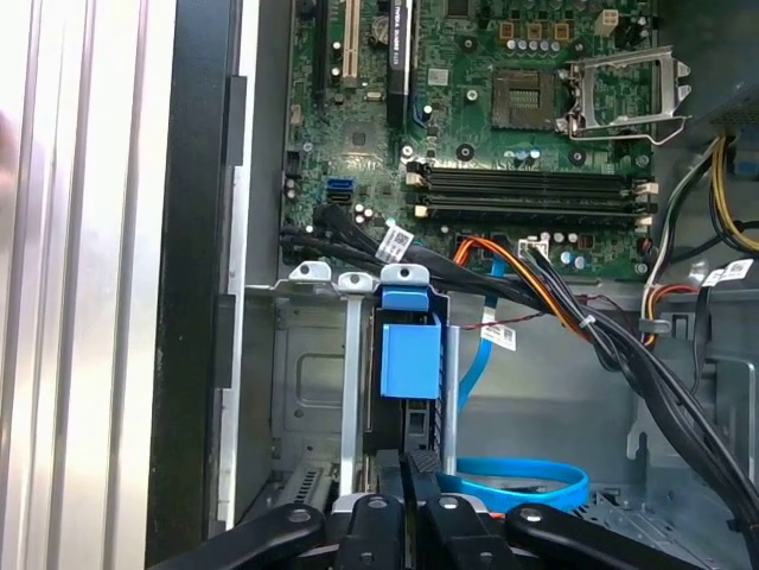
With the gripper fingers opening to 8 cm, is the chip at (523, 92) narrow enough to fit between them? Return JSON.
=> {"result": true}
From the green motherboard at (486, 101) to the chip at (523, 92): what is the 3D move in camera-relative left/right, up/down and forward/back? Report lengths in cm. Count right and down and forward as positive. Return JSON.
=> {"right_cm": 2.5, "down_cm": -0.6, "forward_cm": -0.1}
